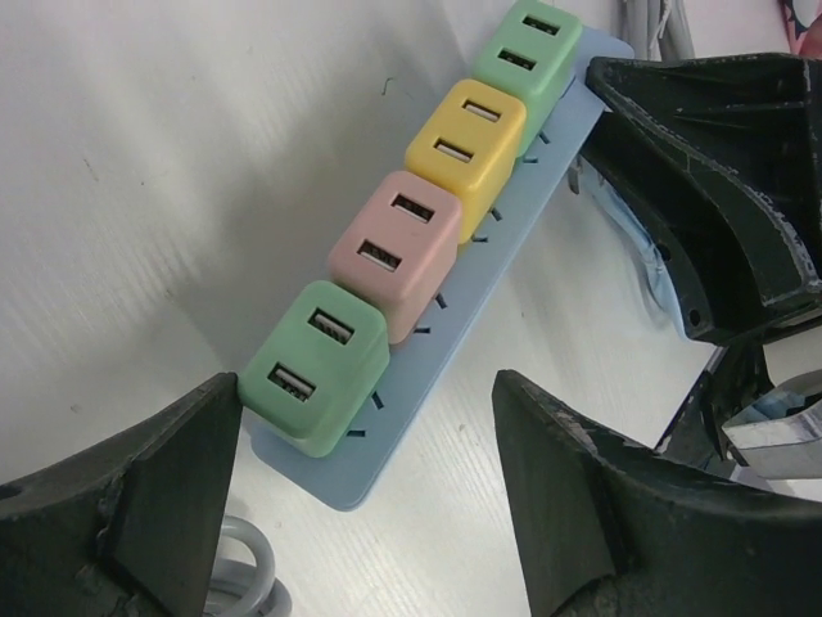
If we only count the gripper's forward direction, how far is the yellow cube near (465, 147) from the fingertips? (Unit: mm) -> 62
Relative to my fingertips, how far to the side is the green cube near (306, 384)? (Unit: mm) Positive means right. -> -15
How far do I need to slide sideways to line up with the yellow cube near (465, 147)? (Unit: mm) Use signs: + is right. -> 30
What's the fingertip-to-target distance if the target is the pink plug? (Unit: mm) -> 35
